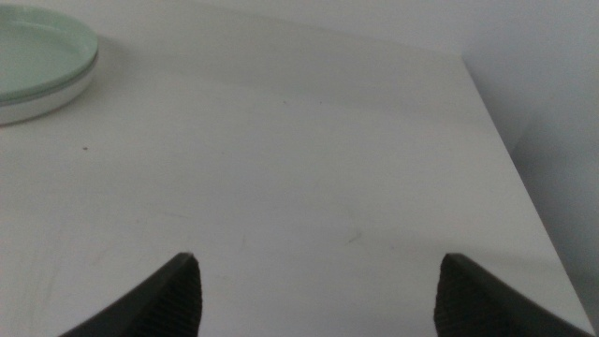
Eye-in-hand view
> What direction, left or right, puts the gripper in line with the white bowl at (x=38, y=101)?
left
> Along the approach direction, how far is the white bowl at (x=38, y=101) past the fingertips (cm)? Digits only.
23.9
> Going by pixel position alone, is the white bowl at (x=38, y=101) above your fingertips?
yes
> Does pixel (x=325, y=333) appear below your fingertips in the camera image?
yes
